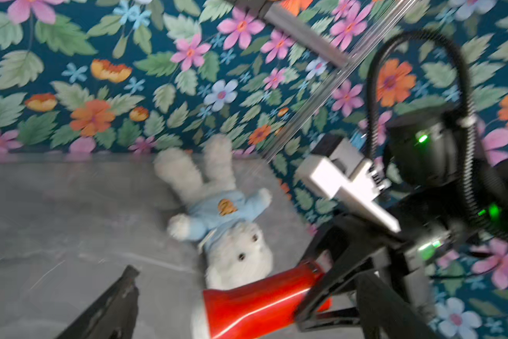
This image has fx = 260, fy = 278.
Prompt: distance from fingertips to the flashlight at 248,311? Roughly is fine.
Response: Roughly 11 centimetres.

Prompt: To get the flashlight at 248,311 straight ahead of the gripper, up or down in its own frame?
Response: Down.

